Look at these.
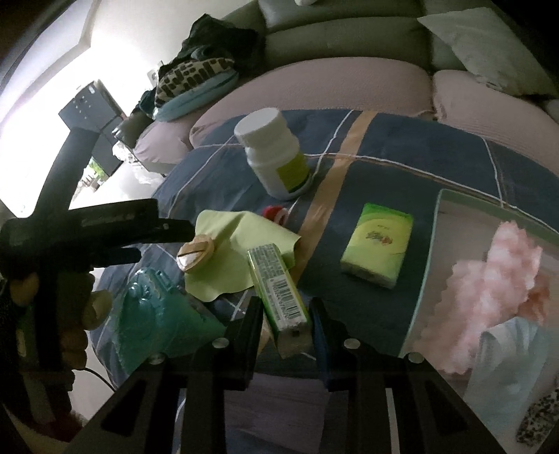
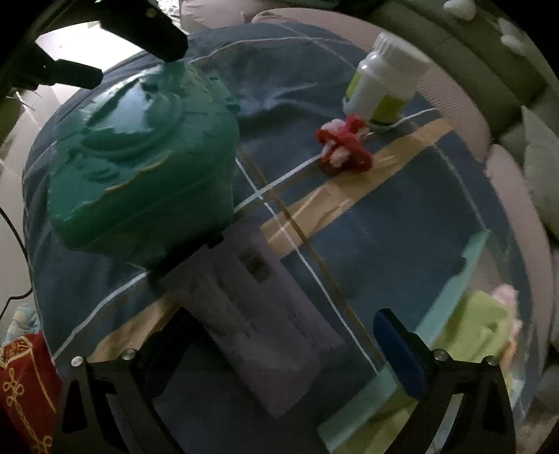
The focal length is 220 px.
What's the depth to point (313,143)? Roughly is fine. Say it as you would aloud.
one hundred fifty-nine millimetres

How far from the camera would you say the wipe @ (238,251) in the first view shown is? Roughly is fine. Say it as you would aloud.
two hundred twenty-eight millimetres

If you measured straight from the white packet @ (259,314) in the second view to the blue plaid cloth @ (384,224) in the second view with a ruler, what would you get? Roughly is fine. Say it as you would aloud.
one hundred eleven millimetres

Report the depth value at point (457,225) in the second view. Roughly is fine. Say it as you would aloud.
one hundred sixty-four millimetres

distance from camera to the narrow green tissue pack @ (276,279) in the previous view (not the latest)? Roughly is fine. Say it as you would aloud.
one hundred twenty-three millimetres

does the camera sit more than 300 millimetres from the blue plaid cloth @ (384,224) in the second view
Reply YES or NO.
NO

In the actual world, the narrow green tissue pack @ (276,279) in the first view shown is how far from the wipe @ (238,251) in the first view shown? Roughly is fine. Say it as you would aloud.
one hundred fifteen millimetres

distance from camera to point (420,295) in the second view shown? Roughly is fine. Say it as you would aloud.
one hundred thirty-eight millimetres

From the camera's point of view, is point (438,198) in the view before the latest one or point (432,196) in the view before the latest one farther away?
point (432,196) in the view before the latest one

